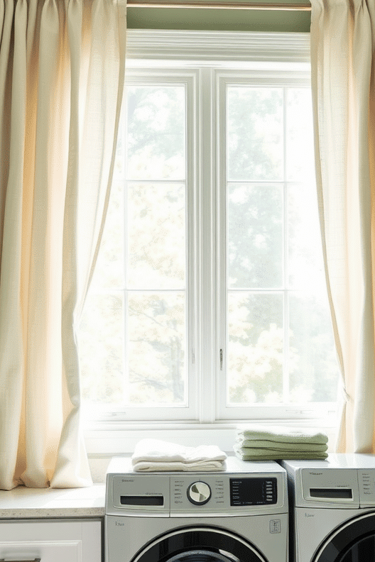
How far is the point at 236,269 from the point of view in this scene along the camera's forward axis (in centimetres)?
338

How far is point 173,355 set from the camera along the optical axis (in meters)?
3.34

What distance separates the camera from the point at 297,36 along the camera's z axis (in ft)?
11.0

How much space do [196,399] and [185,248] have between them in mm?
605

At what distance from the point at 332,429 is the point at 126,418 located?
817 millimetres

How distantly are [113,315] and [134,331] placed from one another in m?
0.11

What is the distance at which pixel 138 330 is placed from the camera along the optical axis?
11.0 feet

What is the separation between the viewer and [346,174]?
3.23 metres

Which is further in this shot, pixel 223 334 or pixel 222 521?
pixel 223 334

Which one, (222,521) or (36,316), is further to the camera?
(36,316)

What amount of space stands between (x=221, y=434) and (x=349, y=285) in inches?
30.4

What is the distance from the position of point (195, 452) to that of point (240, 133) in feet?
4.50

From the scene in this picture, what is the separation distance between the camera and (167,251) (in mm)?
3379

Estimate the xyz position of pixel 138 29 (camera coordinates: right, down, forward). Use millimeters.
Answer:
(-181, -951, 3334)

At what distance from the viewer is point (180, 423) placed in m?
3.29

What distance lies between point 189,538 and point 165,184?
1.47 meters

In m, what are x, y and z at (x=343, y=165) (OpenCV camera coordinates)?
(0.59, -0.44, 3.22)

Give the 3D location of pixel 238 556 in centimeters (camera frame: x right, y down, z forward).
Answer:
(16, 87, 255)

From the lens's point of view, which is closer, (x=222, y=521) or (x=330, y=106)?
(x=222, y=521)

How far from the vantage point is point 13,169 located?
313 cm

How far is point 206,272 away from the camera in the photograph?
3337 millimetres
